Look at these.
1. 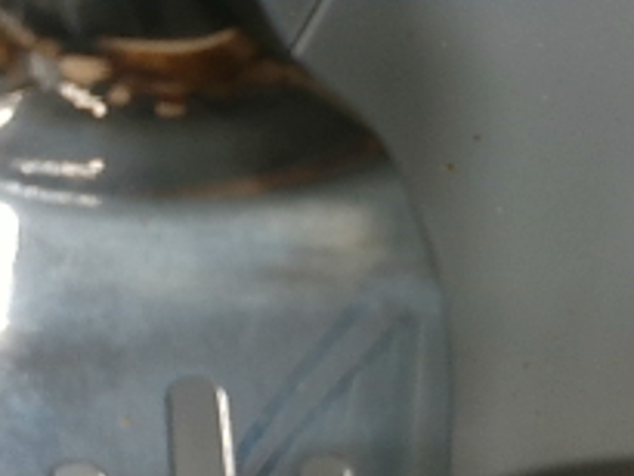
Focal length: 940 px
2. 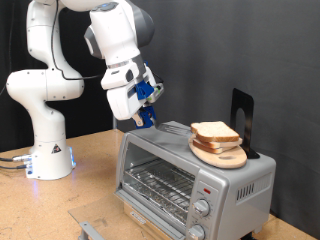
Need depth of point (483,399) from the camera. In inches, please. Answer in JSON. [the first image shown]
{"answer_in": 5.8}
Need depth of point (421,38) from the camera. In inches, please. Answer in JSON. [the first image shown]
{"answer_in": 5.0}
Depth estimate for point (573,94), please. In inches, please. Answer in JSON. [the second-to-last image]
{"answer_in": 5.2}
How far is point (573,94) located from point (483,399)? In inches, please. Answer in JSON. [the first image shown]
{"answer_in": 1.9}
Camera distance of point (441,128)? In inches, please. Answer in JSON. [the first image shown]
{"answer_in": 5.2}
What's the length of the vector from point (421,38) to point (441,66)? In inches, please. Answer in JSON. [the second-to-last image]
{"answer_in": 0.2}
